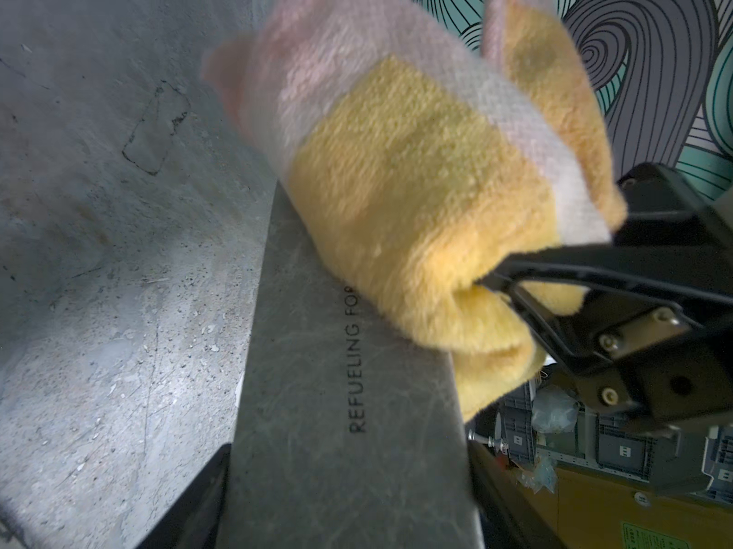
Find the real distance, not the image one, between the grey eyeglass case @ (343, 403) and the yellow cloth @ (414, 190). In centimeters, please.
I'd say 6.4 cm.
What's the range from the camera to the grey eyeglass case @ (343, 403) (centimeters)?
Its depth is about 9.5 cm.
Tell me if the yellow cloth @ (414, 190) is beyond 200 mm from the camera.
No.
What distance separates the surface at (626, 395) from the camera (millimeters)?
Roughly 136 mm from the viewpoint.
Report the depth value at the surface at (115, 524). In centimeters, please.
I'd say 14.7 cm.
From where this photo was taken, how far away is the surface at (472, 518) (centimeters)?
It's 8.2 cm away.
